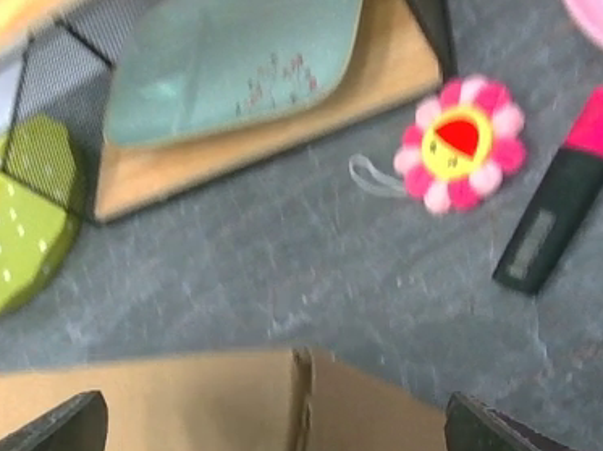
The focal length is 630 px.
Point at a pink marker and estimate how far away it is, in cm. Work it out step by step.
Position in the image: (574, 178)
Edges: (545, 175), (593, 203)
Size in the image = √((593 − 545)² + (203 − 175)²) = 56 px
Real size ≈ 2.5 cm
Depth = focal length × real size ÷ size in the image = 630 × 2.5 ÷ 56 = 28.1 cm
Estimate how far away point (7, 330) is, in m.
0.544
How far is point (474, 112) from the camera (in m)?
0.328
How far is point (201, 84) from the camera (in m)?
0.453
